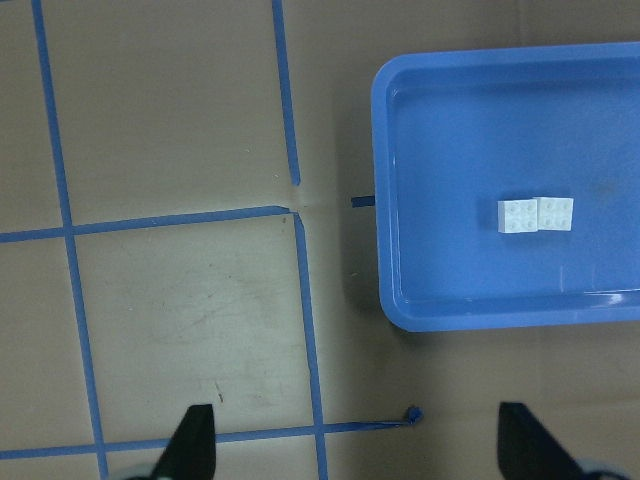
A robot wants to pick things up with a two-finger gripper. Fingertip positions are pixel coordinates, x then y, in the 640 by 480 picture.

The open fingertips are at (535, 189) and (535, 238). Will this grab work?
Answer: Yes

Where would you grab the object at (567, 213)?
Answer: [[530, 187], [532, 239]]

